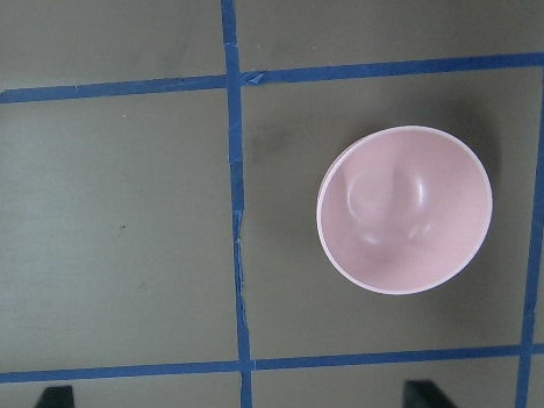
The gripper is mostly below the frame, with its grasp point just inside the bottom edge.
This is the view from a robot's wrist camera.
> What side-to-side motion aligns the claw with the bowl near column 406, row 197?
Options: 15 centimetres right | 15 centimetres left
15 centimetres right
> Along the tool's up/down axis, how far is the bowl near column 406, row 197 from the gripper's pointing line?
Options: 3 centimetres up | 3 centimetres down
3 centimetres up
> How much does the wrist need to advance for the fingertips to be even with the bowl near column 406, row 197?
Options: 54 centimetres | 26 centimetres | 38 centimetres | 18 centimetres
26 centimetres
